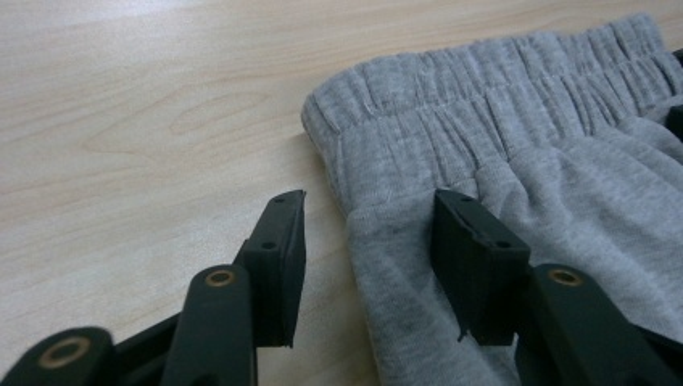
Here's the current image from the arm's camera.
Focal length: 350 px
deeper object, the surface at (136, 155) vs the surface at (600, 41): The surface at (600, 41)
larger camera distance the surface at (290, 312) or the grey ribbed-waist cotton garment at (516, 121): The grey ribbed-waist cotton garment at (516, 121)
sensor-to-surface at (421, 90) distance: 5 inches
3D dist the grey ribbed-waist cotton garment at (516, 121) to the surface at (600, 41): 3 inches
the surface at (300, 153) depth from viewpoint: 5 inches
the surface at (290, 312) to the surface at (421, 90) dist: 3 inches
